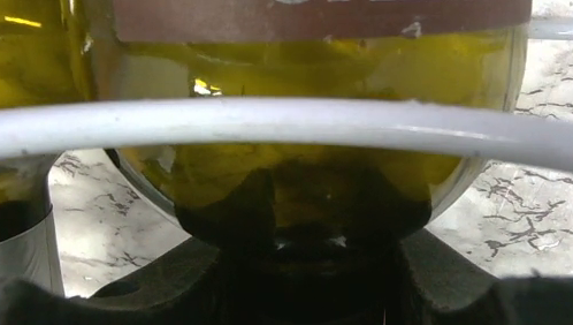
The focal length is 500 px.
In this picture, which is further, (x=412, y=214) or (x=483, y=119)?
(x=412, y=214)

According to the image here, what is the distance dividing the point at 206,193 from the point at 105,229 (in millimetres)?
110

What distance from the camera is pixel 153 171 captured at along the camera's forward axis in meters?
0.084

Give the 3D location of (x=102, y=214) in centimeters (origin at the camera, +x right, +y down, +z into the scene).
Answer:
(-6.2, 1.7, 17.9)

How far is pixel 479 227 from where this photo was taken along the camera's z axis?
148 millimetres

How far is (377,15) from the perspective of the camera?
0.070m

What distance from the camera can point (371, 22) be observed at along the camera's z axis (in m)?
0.070

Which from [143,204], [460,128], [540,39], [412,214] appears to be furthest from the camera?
[143,204]

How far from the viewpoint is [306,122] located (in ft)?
0.219

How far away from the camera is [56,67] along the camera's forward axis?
108mm

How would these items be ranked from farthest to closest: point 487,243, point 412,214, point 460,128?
point 487,243
point 412,214
point 460,128

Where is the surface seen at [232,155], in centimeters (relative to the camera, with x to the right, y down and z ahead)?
(-0.8, -0.1, 7.8)

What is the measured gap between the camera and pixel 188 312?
6.4cm

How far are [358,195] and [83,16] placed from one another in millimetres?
54

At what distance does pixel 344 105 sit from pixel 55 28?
0.227 feet

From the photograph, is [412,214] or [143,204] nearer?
[412,214]

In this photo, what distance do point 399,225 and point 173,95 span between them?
45 millimetres

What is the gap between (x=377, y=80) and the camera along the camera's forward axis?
0.240ft

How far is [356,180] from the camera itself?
81 mm

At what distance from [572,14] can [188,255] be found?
11.1 centimetres

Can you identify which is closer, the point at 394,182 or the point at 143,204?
the point at 394,182

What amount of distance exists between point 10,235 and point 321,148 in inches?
3.18

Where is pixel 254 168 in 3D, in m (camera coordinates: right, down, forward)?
(-0.005, 0.001, 0.080)
